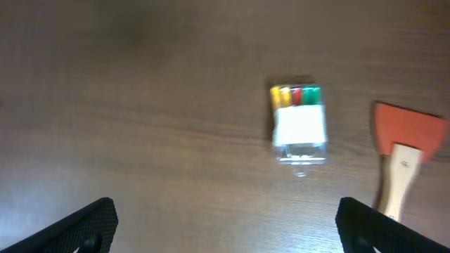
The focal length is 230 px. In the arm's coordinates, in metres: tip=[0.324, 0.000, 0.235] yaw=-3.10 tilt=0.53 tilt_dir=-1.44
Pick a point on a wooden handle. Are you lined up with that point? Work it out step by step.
Wooden handle: at (402, 164)
Where the gripper would land: (231, 165)
Gap right in the picture ≈ 0.232 m
Gap up in the picture ≈ 0.004 m
Picture right, in the arm's axes = (cos(yaw), sin(yaw)) = (cos(-3.10), sin(-3.10)) = (-0.999, -0.042)
Picture up, in the arm's axes = (-sin(yaw), cos(yaw)) = (0.042, -0.999)
Move = gap right × picture right + gap up × picture up = 0.232 × (-0.999, -0.042) + 0.004 × (0.042, -0.999) = (-0.232, -0.014) m
Goal = tip + move = (0.324, 0.000) + (-0.232, -0.014) = (0.092, -0.014) m
Length of the move = √((-0.232)² + (-0.014)²) = 0.232 m
Lined up (within 0.02 m)? 0.232 ≥ 0.02, so no
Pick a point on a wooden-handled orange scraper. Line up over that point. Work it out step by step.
Wooden-handled orange scraper: at (410, 131)
Where the gripper would land: (231, 165)
Gap right in the picture ≈ 0.250 m
Gap up in the picture ≈ 0.051 m
Picture right, in the arm's axes = (cos(yaw), sin(yaw)) = (cos(-3.10), sin(-3.10)) = (-0.999, -0.042)
Picture up, in the arm's axes = (-sin(yaw), cos(yaw)) = (0.042, -0.999)
Move = gap right × picture right + gap up × picture up = 0.250 × (-0.999, -0.042) + 0.051 × (0.042, -0.999) = (-0.248, -0.061) m
Goal = tip + move = (0.324, 0.000) + (-0.248, -0.061) = (0.076, -0.061) m
Length of the move = √((-0.248)² + (-0.061)²) = 0.255 m
Lined up before moving (within 0.02 m)? 0.255 ≥ 0.02, so no
